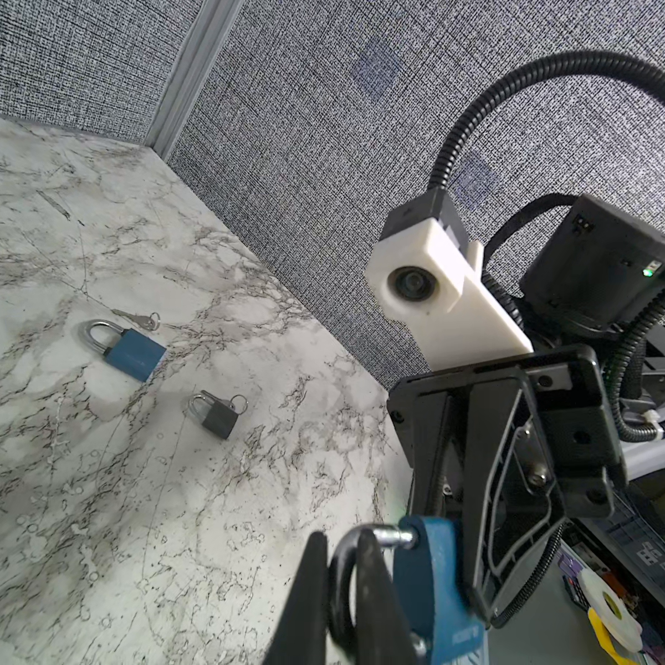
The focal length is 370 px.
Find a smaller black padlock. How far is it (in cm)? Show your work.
Pixel: (216, 414)
Endpoints: (196, 394), (236, 419)
Size in pixels = √((236 - 196)² + (419 - 394)²) = 47 px
Actual size ≈ 5.0 cm
Depth = focal length · actual size / size in pixels = 370 · 5.0 / 47 = 39.4 cm
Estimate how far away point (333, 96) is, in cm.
64.2
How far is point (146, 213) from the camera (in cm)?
54.1
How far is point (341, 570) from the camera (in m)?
0.078
